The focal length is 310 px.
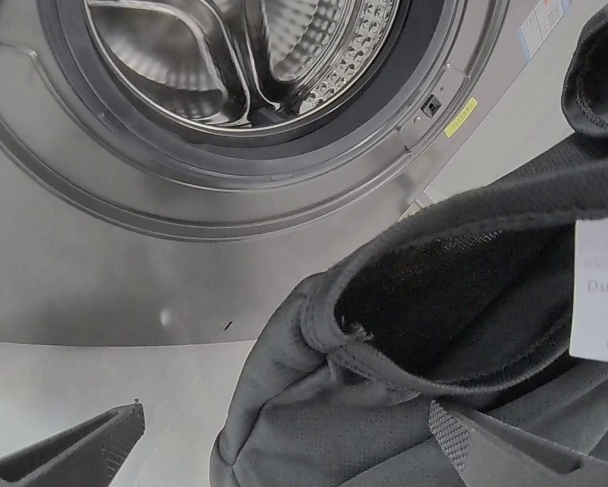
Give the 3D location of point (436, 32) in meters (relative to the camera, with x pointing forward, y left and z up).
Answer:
(0.233, -0.123, 0.191)

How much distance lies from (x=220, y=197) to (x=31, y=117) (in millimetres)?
166

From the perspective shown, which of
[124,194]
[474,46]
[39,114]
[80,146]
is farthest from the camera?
[474,46]

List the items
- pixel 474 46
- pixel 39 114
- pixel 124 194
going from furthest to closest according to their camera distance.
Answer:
1. pixel 474 46
2. pixel 124 194
3. pixel 39 114

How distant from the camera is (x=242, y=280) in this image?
1.208 feet

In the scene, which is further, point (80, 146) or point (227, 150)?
point (227, 150)

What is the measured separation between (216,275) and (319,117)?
0.212m

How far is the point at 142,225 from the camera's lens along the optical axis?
0.247 m

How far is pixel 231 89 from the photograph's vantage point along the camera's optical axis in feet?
1.572

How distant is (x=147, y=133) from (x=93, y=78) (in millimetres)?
55

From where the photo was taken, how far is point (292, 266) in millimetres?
393

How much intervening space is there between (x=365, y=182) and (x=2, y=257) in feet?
1.218

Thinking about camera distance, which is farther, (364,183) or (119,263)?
(364,183)

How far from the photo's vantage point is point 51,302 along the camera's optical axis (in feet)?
0.831

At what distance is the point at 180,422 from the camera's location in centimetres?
34.2

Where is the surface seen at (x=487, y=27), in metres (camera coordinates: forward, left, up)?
(0.248, -0.190, 0.219)

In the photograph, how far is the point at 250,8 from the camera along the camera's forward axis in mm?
383

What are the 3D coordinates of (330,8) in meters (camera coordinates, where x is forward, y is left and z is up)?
(0.451, -0.052, 0.405)

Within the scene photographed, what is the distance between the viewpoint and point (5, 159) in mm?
150

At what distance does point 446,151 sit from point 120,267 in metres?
0.393

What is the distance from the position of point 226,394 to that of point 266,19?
1.889ft

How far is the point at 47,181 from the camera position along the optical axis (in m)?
0.179

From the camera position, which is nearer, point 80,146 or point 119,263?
point 80,146
